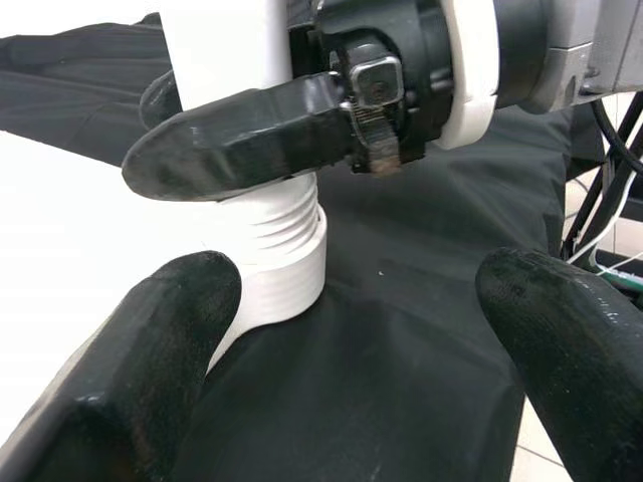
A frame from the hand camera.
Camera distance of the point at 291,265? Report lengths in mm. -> Somewhere near 153 mm.
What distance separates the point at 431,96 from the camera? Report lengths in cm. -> I'd say 10.7 cm.
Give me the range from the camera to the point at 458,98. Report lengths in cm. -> 10.7 cm from the camera.
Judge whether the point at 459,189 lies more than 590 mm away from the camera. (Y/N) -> N.
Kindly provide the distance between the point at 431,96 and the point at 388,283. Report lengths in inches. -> Around 4.2 in, point to point.
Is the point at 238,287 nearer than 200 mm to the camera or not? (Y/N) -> Y.
